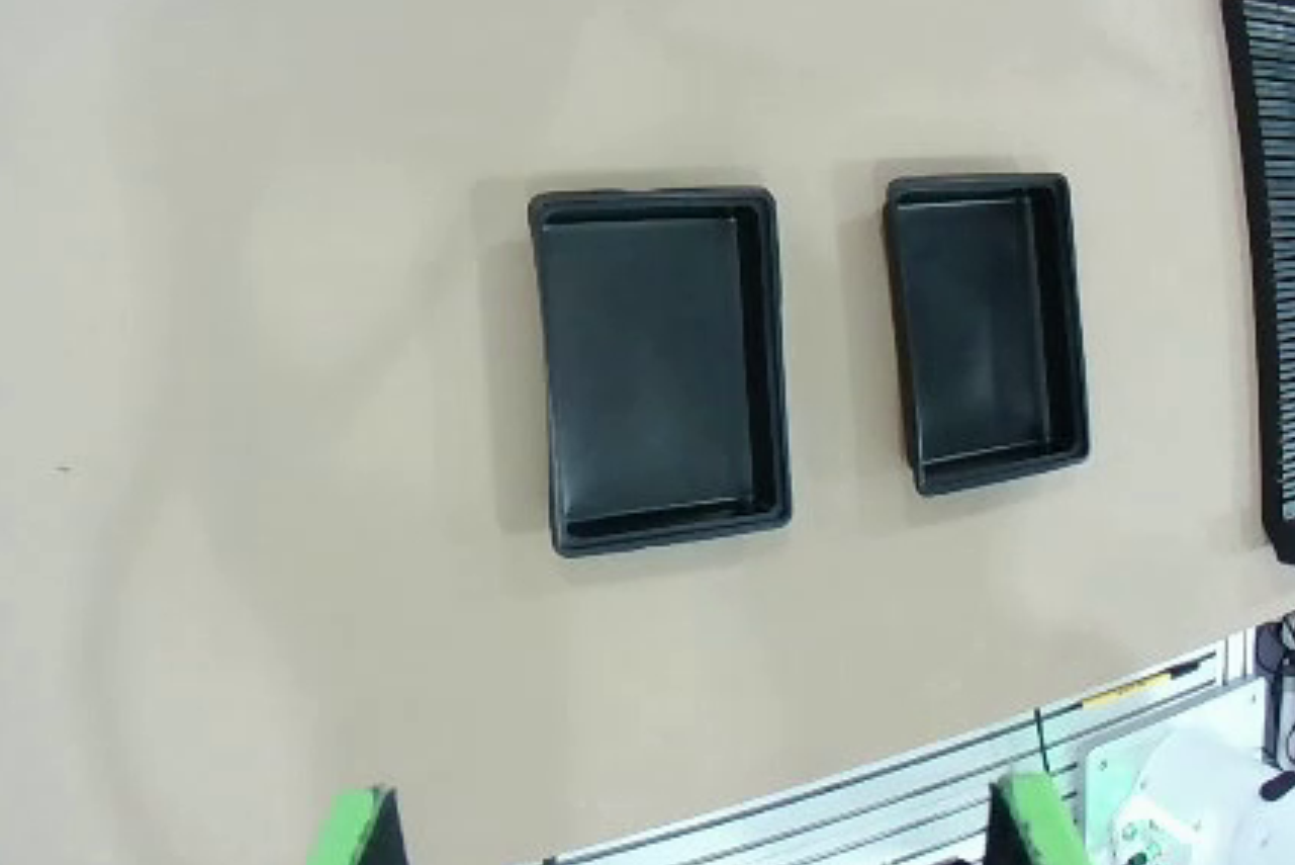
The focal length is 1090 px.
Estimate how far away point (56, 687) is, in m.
0.51
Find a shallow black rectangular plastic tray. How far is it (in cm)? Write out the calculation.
Pixel: (656, 280)
Edges: (651, 193), (671, 542)
Span in the image = sqrt((671 - 651)^2 + (542 - 193)^2) = 350 px
Physical span ≈ 18.8 cm
Distance from the camera = focal length * physical span / span in the image = 1090 * 18.8 / 350 = 58.5 cm
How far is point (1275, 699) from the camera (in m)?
2.11
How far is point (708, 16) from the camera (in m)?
0.59
